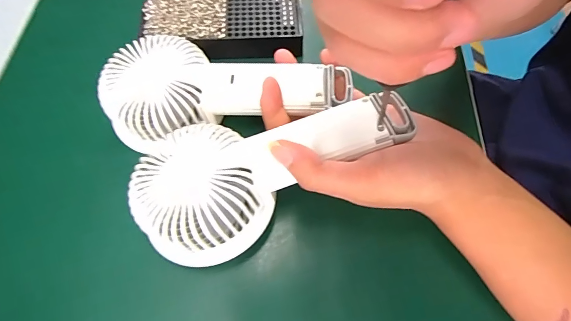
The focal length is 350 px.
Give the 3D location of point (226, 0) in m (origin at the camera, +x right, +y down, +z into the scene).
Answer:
(-0.054, -0.145, 0.319)

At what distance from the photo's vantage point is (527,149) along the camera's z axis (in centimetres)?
29.1

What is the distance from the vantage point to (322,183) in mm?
196

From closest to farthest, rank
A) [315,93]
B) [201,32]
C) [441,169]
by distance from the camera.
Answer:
[441,169], [315,93], [201,32]

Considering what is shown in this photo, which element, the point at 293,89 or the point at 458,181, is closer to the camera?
the point at 458,181

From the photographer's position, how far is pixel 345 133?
215 millimetres

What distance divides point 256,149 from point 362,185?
0.067 meters

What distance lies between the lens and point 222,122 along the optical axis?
270 mm

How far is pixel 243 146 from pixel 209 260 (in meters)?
0.074

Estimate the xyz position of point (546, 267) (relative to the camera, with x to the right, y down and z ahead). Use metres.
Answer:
(0.141, 0.058, 0.191)

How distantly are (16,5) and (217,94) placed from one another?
0.263 metres

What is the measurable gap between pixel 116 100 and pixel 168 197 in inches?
3.64

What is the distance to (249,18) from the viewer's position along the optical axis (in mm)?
313

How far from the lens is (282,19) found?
0.312 metres

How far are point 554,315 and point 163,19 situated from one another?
0.337 metres

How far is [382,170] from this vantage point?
0.637 ft

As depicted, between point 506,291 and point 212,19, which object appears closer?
point 506,291

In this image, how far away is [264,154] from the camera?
8.49 inches

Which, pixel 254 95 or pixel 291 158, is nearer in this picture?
pixel 291 158

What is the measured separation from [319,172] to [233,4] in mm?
203

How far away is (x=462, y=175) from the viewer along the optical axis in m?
0.200

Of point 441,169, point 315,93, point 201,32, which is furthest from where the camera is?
point 201,32

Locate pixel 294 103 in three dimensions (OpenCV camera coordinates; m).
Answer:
(0.006, -0.040, 0.247)
